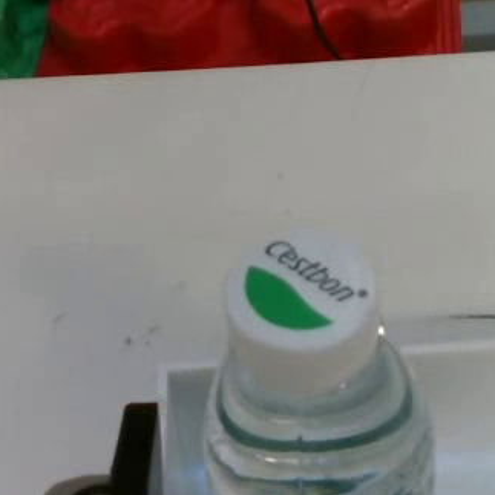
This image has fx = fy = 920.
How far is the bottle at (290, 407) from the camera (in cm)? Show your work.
Actual size ~ 5.2 cm
Edge pixels: (207, 407), (423, 407)
Apparent size = 423 - 207 = 216 px
Distance = focal length * actual size / apparent size = 920 * 5.2 / 216 = 22.1 cm
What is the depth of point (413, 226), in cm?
43.3
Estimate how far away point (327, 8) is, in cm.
60.4
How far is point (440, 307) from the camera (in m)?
0.406
